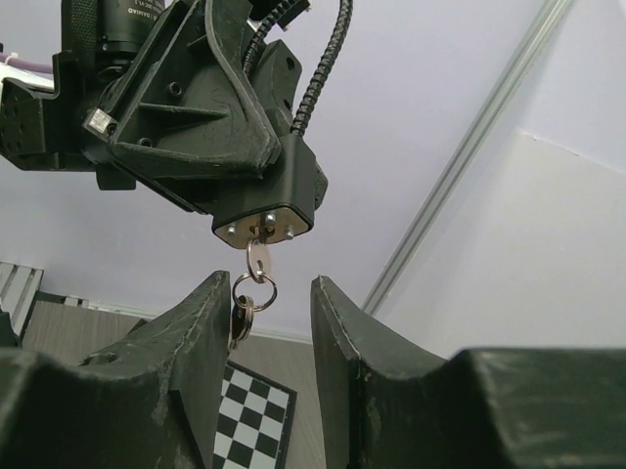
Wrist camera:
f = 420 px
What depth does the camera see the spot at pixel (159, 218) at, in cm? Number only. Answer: 78.3
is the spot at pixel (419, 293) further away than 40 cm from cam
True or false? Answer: true
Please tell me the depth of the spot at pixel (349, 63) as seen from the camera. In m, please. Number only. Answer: 0.755
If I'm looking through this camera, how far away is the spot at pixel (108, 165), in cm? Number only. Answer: 28.4
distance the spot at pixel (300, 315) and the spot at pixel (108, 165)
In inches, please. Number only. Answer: 30.7
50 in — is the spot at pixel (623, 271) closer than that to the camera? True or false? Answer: true
